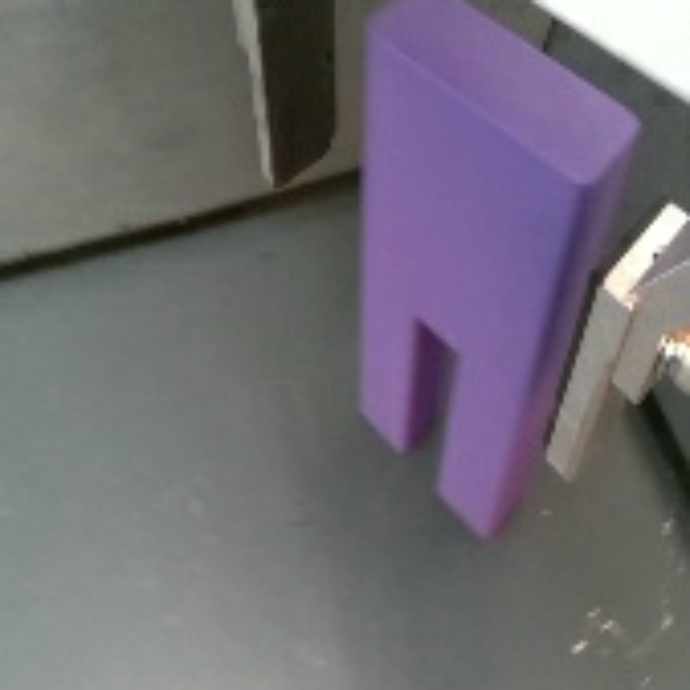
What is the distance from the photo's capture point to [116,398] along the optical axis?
0.211 meters

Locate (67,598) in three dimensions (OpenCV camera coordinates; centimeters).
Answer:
(-7.7, 5.3, 17.9)

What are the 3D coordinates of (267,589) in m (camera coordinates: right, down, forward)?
(-0.022, 0.052, 0.179)

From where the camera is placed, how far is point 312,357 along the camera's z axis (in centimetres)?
21.9

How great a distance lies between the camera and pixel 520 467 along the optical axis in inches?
6.52

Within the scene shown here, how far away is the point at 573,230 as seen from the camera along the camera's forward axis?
0.113m

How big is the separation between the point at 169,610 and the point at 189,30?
0.149 metres

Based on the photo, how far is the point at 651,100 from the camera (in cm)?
22.0

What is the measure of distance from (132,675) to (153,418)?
0.205ft

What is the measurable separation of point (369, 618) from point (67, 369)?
0.391ft

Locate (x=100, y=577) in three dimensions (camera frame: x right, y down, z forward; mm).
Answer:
(-69, 50, 182)

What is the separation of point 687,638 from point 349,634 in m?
0.095

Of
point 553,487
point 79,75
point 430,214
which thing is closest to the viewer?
point 430,214

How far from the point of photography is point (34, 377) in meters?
0.216

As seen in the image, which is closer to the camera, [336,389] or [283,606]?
[283,606]

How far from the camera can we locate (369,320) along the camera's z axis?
0.177 m

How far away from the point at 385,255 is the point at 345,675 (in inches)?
3.30

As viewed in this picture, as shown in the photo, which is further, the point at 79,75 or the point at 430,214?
the point at 79,75

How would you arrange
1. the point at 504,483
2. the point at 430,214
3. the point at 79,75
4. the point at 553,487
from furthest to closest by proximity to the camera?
1. the point at 79,75
2. the point at 553,487
3. the point at 504,483
4. the point at 430,214

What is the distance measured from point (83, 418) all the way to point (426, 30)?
0.142 metres

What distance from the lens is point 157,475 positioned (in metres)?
0.197

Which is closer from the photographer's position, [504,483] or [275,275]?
[504,483]

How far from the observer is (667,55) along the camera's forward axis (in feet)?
0.237
